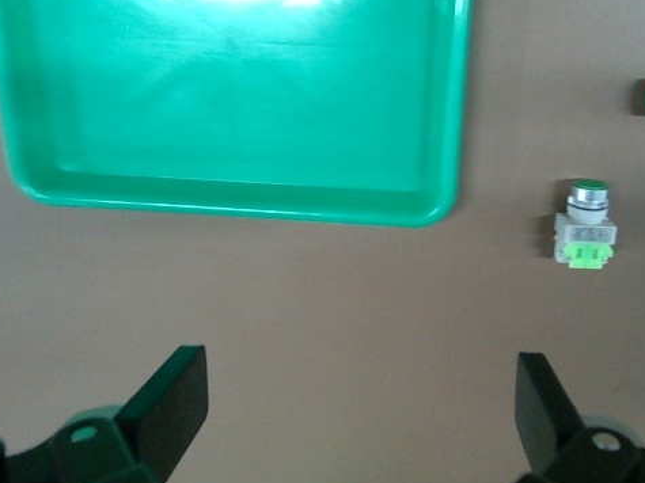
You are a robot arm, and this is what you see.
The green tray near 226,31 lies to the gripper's left.
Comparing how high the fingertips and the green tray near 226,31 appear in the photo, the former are lower.
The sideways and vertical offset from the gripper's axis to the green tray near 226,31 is 0.11 meters to the left and 0.15 meters up.
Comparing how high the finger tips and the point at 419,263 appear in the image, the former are lower.
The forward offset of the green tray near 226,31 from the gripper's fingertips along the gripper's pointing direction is 0.23 meters.
